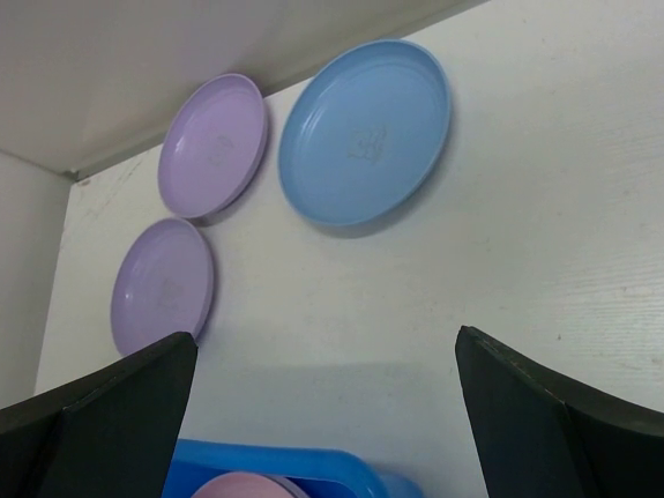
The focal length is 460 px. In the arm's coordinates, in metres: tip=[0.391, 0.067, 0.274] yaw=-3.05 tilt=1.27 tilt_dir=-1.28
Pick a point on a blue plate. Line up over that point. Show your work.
Blue plate: pixel (367, 124)
Where the gripper would land: (514, 394)
Offset right in the image ~ -0.104 m
Offset up in the image ~ 0.278 m
Image right, in the arm's axes = (cos(yaw), sin(yaw)) = (cos(-3.05), sin(-3.05)) = (-0.996, -0.091)
Image up, in the arm's axes = (-sin(yaw), cos(yaw)) = (0.091, -0.996)
Move = offset right * image right + offset up * image up = -0.104 * (-0.996, -0.091) + 0.278 * (0.091, -0.996) = (0.129, -0.267) m
New position = tip + move = (0.391, 0.067) + (0.129, -0.267) = (0.520, -0.200) m
Length of the move = sqrt(0.129**2 + (-0.267)**2) = 0.297 m
Lined up before moving (within 0.02 m)? 0.297 >= 0.02, so no
